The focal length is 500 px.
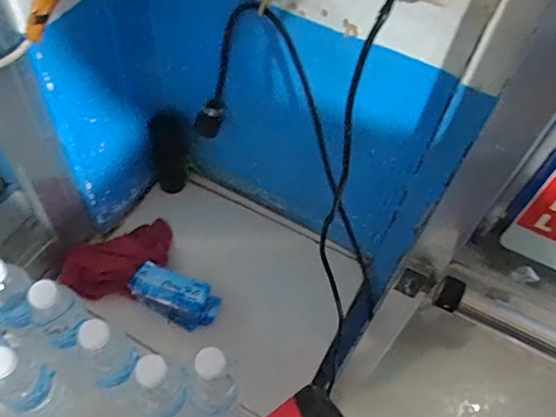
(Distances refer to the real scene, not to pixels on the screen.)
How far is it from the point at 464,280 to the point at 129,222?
1.728ft

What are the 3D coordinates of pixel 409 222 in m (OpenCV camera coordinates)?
(0.189, 0.020, 0.732)

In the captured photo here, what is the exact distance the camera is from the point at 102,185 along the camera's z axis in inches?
29.31

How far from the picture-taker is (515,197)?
1591 mm

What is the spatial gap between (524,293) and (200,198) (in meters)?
0.510

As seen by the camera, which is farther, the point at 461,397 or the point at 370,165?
the point at 461,397

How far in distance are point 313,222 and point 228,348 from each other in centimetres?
24.6

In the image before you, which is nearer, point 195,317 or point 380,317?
point 195,317

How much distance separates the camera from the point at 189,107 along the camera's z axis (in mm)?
773

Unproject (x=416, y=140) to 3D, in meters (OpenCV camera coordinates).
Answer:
(0.167, -0.083, 0.619)

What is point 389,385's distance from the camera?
1.590 meters

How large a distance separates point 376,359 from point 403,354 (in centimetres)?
8.3

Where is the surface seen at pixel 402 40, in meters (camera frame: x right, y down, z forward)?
(0.129, -0.174, 0.528)

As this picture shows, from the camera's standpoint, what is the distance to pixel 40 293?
1.785ft

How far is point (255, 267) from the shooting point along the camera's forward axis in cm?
80.7

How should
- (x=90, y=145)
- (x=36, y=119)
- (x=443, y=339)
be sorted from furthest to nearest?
(x=443, y=339) → (x=90, y=145) → (x=36, y=119)

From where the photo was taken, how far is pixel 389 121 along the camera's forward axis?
626mm

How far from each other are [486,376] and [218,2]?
1365 mm

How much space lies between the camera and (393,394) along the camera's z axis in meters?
1.594

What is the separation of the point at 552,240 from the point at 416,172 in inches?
6.86

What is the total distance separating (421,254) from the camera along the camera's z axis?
682 millimetres

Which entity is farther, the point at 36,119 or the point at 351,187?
the point at 351,187

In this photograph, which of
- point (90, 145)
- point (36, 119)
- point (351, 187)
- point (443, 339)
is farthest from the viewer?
point (443, 339)
